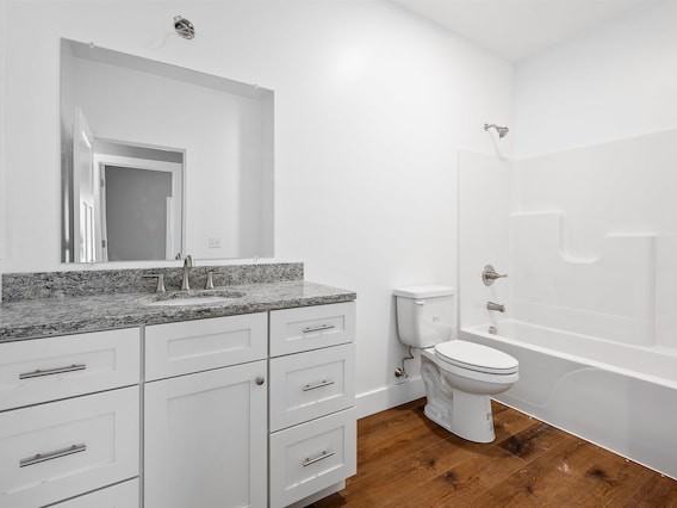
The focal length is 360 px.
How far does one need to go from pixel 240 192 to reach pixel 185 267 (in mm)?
470

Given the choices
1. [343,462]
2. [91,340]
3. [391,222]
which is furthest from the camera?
[391,222]

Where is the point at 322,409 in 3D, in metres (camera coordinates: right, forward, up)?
(-0.07, 1.46, -0.64)

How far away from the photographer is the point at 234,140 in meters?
1.82

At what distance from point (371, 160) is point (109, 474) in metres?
1.96

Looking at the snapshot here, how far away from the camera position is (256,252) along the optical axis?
1864 mm

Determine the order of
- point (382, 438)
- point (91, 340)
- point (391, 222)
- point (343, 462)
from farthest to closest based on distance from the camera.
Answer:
point (391, 222) → point (382, 438) → point (343, 462) → point (91, 340)

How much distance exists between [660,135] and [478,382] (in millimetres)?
1961

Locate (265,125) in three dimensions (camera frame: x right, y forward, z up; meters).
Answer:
(-0.39, 1.89, 0.68)

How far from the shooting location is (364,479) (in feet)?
5.50

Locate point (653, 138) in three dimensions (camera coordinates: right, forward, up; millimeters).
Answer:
(2018, 2295, 736)

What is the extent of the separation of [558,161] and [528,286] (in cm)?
102

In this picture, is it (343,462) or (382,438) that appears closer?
(343,462)

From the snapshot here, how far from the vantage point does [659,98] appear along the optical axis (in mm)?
2297

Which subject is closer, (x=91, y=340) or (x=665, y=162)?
(x=91, y=340)

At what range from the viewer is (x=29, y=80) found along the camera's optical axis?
4.50 ft

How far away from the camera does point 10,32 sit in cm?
134

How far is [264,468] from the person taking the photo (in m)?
1.32

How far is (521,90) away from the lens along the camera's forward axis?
3.07m

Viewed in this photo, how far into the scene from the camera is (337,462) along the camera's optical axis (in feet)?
4.96

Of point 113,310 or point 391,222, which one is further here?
point 391,222

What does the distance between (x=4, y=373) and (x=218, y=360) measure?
55 cm

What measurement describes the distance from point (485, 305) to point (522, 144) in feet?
4.68
